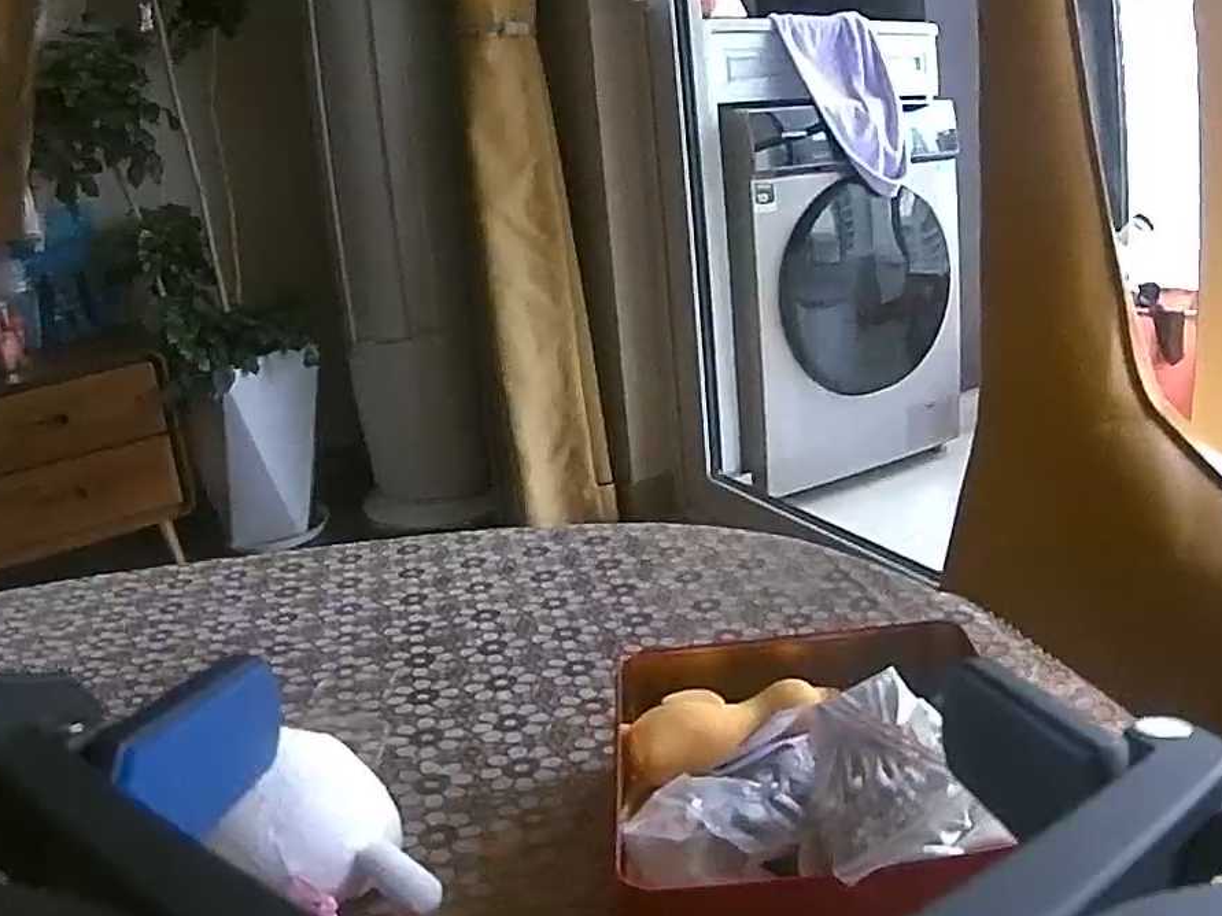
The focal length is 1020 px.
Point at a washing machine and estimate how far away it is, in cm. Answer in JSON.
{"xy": [841, 276], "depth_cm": 203.1}
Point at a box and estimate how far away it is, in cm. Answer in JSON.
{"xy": [764, 912], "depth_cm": 33.0}
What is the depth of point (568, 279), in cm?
182.5
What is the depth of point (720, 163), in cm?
184.8
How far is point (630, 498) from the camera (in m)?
1.962
